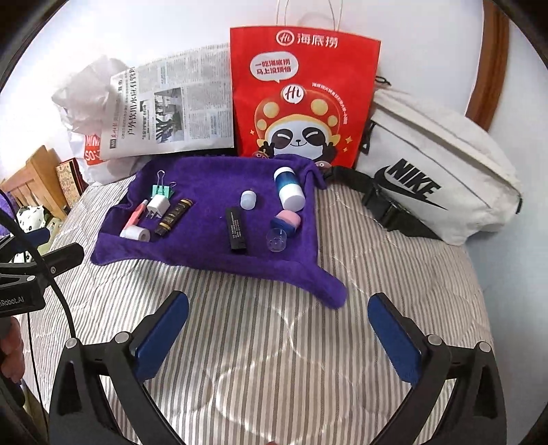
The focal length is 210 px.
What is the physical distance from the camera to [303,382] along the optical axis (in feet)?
0.592

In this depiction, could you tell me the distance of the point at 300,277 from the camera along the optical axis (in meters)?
0.237

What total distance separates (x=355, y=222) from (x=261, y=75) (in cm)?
28.2

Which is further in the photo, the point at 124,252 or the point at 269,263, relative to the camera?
the point at 124,252

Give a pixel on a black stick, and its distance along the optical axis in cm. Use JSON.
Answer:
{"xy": [236, 230], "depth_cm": 28.7}

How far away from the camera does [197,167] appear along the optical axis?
1.226 feet

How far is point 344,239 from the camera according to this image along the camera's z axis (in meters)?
0.302

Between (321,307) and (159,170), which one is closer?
(321,307)

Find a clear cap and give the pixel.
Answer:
[277,240]

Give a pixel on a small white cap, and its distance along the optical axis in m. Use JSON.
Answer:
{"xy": [248, 199], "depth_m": 0.315}

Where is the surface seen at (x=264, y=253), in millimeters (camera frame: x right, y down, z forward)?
(-18, 28, 279)

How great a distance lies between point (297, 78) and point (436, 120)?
0.229m

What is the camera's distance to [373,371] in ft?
0.601

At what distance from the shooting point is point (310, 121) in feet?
1.037

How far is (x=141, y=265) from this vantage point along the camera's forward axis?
0.263m

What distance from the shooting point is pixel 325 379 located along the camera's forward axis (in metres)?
0.182

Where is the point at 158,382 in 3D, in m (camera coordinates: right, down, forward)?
(-0.136, 0.170, 0.165)

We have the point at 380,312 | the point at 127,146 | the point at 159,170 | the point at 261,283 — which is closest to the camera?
the point at 380,312

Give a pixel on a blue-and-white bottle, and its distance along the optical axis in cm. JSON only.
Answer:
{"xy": [288, 189], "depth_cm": 30.9}

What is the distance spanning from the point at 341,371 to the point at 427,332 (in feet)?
0.437

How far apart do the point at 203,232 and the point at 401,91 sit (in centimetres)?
39.7

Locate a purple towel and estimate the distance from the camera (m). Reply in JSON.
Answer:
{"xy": [205, 253], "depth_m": 0.238}

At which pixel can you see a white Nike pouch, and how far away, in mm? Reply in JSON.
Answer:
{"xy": [438, 164], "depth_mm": 244}
